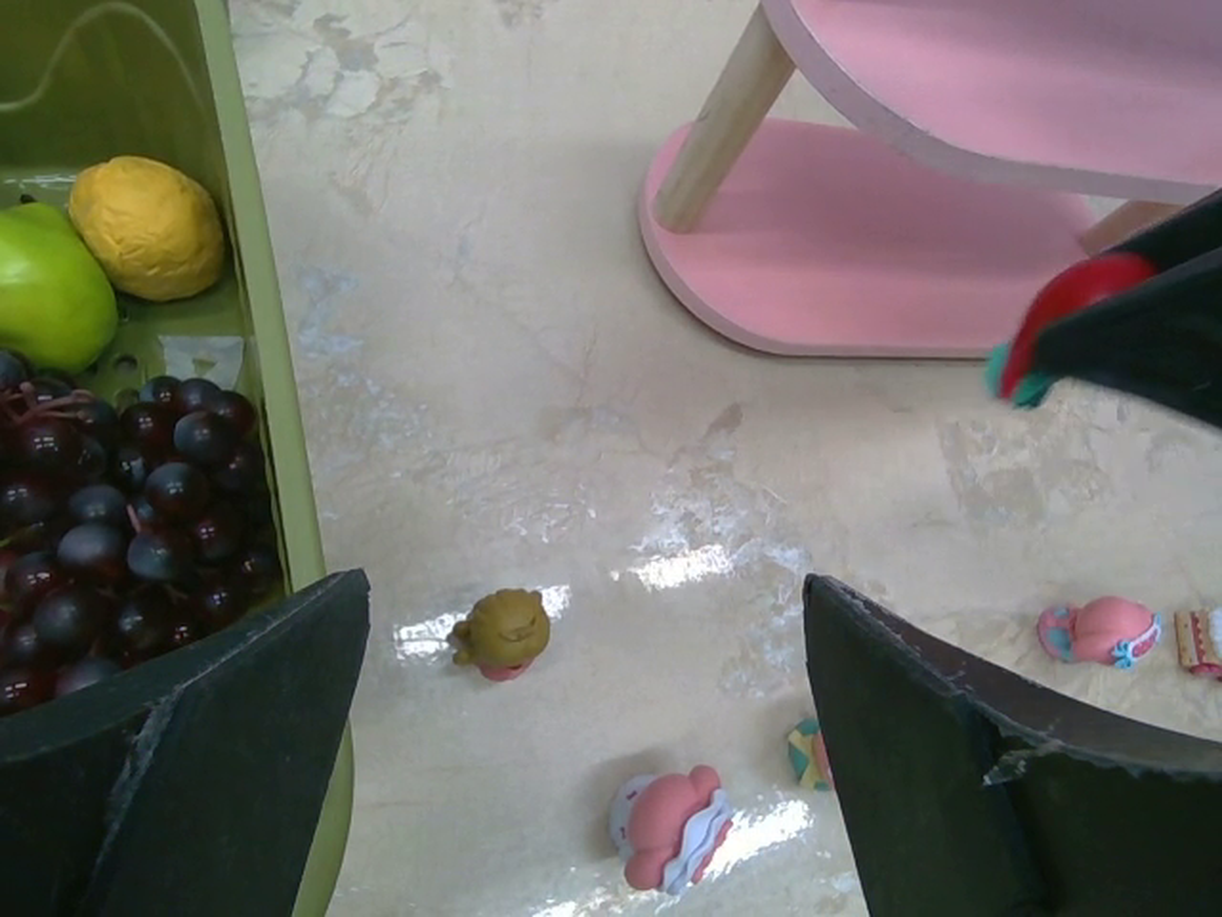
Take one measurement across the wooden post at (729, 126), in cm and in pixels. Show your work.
True size ≈ 2.8 cm
Opposite edges: (702, 112), (749, 137)
Size in the image = √((749 − 702)² + (137 − 112)²) = 53 px
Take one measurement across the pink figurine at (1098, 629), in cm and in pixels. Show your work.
True size ≈ 3.7 cm
Opposite edges: (1095, 661), (1102, 598)
Size in the image = √((1102 − 1095)² + (661 − 598)²) = 63 px
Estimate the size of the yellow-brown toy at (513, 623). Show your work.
True size ≈ 4.3 cm
Opposite edges: (473, 663), (541, 596)
Size in the image = √((541 − 473)² + (663 − 596)²) = 95 px
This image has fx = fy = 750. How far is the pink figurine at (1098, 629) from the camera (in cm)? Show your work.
Depth = focal length × true size ÷ size in the image = 750 × 3.7 ÷ 63 = 44.0 cm
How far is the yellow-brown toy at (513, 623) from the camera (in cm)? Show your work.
Depth = focal length × true size ÷ size in the image = 750 × 4.3 ÷ 95 = 33.9 cm
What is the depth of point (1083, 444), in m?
0.540
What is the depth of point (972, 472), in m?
0.499
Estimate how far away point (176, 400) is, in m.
0.308
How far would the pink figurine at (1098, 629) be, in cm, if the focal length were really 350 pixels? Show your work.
Depth = focal length × true size ÷ size in the image = 350 × 3.7 ÷ 63 = 20.6 cm
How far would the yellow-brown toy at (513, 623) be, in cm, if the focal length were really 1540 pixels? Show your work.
Depth = focal length × true size ÷ size in the image = 1540 × 4.3 ÷ 95 = 69.7 cm
